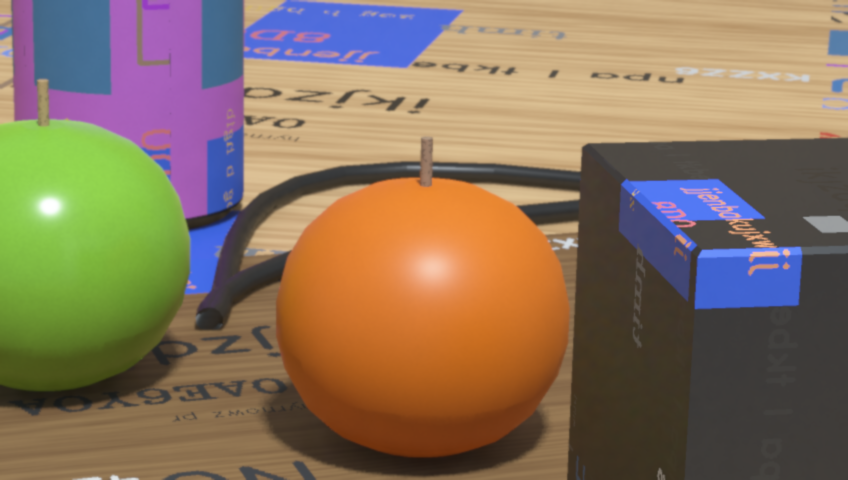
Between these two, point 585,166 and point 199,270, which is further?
point 199,270

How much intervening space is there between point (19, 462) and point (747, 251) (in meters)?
0.220

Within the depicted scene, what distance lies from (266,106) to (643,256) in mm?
489

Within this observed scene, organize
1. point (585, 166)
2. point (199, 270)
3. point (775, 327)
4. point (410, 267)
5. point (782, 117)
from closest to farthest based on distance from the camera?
point (775, 327) → point (585, 166) → point (410, 267) → point (199, 270) → point (782, 117)

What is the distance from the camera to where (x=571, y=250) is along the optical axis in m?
0.632

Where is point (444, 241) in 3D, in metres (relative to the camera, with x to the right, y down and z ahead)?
(0.004, 0.000, 0.453)

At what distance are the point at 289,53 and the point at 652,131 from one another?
17.8 centimetres

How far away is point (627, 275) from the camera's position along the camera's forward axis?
329mm

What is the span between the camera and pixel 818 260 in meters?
0.298

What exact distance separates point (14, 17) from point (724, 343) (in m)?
0.378

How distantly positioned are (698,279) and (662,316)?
17 millimetres

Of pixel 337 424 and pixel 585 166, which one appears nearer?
pixel 585 166

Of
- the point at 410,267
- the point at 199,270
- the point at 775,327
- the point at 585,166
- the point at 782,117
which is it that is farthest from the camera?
the point at 782,117

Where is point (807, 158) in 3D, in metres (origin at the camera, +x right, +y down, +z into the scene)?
(0.059, -0.012, 0.346)

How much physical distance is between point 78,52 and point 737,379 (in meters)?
0.353

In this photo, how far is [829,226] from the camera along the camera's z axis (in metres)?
0.308

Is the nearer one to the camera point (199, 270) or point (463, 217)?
point (463, 217)

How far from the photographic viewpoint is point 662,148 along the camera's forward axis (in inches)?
13.76

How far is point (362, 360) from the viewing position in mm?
452

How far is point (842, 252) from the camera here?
29.9 centimetres

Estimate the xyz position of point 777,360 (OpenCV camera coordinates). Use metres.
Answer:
(0.047, 0.016, 0.301)

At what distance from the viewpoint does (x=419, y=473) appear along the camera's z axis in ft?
1.543

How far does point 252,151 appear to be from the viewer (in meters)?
0.735
